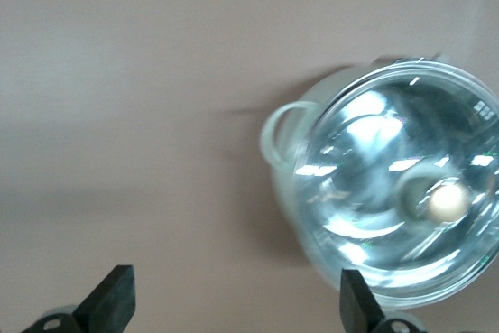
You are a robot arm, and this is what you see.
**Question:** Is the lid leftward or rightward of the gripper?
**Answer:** right

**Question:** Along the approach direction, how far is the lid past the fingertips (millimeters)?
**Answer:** 191 mm

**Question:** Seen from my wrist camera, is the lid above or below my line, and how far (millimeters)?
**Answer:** up: 26 mm

